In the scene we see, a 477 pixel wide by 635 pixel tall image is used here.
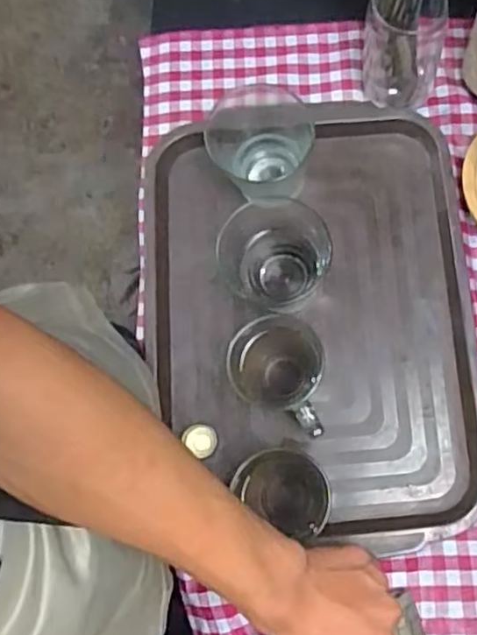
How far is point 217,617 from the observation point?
56.3 cm

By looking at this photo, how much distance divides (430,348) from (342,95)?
286 millimetres

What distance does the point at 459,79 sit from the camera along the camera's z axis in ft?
2.106

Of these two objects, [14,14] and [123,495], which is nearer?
[123,495]

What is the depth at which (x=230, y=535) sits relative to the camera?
1.192 ft

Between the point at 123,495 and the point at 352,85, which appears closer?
the point at 123,495

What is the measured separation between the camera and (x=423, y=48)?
0.635 metres

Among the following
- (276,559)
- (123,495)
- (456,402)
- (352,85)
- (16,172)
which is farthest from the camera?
(16,172)

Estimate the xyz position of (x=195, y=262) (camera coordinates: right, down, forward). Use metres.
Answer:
(-0.036, -0.056, 0.643)

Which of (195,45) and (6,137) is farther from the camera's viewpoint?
(6,137)

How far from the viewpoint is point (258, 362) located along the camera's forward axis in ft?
1.919

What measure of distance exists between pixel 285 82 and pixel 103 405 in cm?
49.3

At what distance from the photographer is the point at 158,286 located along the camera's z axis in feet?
2.116

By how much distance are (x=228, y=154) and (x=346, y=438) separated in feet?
1.004

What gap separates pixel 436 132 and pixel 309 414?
12.91 inches

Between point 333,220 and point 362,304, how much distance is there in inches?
3.56

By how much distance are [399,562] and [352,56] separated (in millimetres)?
509

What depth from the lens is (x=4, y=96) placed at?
1.511 meters

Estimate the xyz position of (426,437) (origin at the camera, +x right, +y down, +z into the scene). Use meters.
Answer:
(0.177, 0.111, 0.568)

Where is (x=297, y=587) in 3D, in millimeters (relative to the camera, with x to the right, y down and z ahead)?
(40, 163, 391)

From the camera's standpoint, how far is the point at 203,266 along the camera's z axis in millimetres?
640

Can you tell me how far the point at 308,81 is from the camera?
2.212 feet

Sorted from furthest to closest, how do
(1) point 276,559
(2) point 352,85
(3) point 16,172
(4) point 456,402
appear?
1. (3) point 16,172
2. (2) point 352,85
3. (4) point 456,402
4. (1) point 276,559
